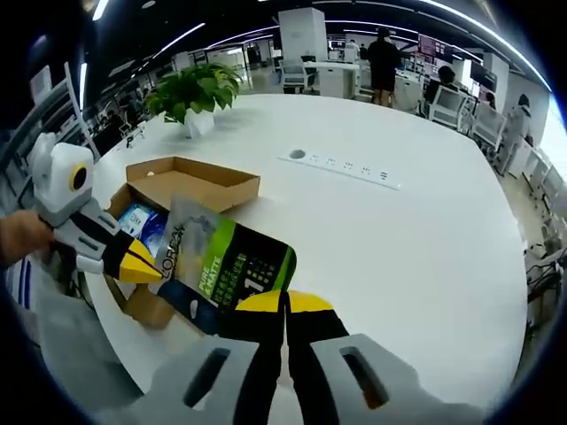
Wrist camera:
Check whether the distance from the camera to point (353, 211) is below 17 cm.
No

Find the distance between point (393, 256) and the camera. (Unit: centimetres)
24.3 cm

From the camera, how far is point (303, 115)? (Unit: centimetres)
63.4 cm

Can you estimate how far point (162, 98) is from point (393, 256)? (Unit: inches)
30.3 in

